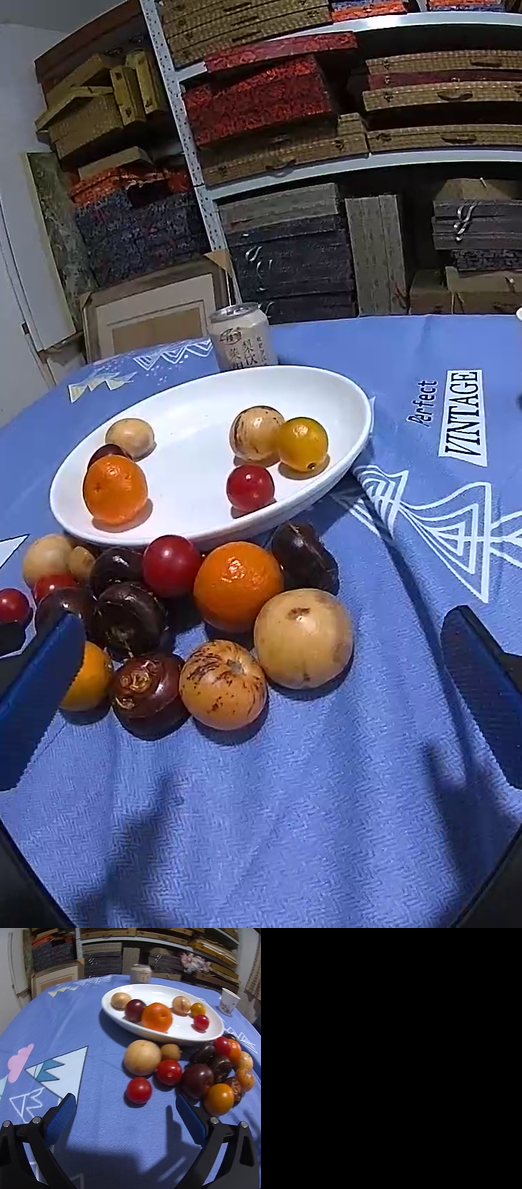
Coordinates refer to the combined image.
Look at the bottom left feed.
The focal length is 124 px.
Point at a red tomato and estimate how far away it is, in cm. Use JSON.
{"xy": [138, 1090], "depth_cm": 11.3}
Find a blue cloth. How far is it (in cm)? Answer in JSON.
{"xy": [46, 1024], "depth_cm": 22.4}
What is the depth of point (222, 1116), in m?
0.107
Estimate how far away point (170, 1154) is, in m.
0.089
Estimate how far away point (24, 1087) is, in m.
0.129
